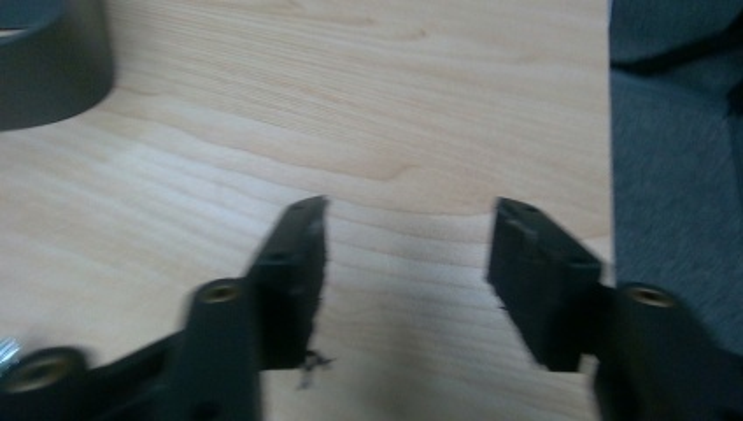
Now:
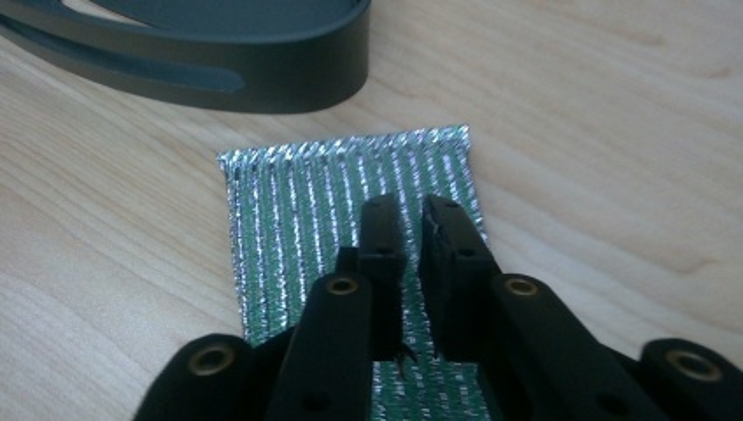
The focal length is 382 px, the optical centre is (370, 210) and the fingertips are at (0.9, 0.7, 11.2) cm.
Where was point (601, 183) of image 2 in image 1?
[318, 127]
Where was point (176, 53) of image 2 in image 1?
out of view
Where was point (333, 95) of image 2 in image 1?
[74, 102]
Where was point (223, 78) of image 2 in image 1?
out of view
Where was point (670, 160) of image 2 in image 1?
[377, 100]
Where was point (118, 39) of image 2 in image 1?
out of view
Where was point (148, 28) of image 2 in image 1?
out of view
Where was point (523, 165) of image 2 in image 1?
[249, 127]
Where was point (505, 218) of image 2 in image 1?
[231, 168]
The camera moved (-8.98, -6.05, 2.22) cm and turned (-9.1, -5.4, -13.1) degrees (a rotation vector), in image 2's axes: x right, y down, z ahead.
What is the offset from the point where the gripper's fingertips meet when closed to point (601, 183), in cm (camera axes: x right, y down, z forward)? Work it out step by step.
Match in image 1: (318, 127)
Lens distortion: small
Corrected for the turn = (318, 127) rotated by (9.1, 5.4, 13.1) degrees = (380, 56)
Disparity in x = 380 - 601 = -221 px
Pixels from centre = 380 - 370 = 10 px
Depth = (focal length * move right - pixels from centre * move ahead) / disparity = (382 * (-8.98) - 10 * 2.22) / (-221) = (-3430.36 - 22.2) / (-221) = -3452.56 / (-221) = 15.6 cm
Right of the camera = (x - centre x) * depth / focal length = (601 - 370) * 15.6 / 382 = 9.4 cm
Down from the camera = (y - centre y) * depth / focal length = (183 - 210) * 15.6 / 382 = -1.1 cm
Offset = (right, down, depth) - fingertips = (9.4, -1.1, 15.6) - (0.9, 0.7, 11.2) = (8.5, -1.8, 4.4) cm
Between the fingers? no
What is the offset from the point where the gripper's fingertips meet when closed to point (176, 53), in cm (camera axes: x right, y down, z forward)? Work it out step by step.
Match in image 1: out of view, so can't triangulate
Estimated depth ~ 12.8 cm
Right of the camera = (x - centre x) * depth / focal length = (176 - 370) * 12.8 / 382 = -6.5 cm
Down from the camera = (y - centre y) * depth / focal length = (53 - 210) * 12.8 / 382 = -5.3 cm
Offset = (right, down, depth) - fingertips = (-6.5, -5.3, 12.8) - (0.9, 0.7, 11.2) = (-7.4, -6.0, 1.6) cm
Between the fingers? no
